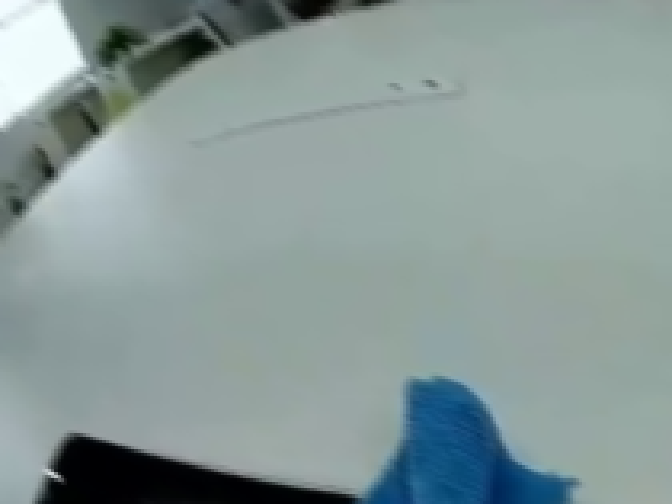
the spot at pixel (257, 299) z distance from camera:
25 cm
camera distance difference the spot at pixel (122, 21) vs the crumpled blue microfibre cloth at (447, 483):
450 cm
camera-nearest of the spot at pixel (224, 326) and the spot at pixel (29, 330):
The spot at pixel (224, 326)
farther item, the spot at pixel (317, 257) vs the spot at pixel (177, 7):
The spot at pixel (177, 7)
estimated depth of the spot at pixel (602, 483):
12 cm
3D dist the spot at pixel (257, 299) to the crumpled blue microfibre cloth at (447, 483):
17 cm
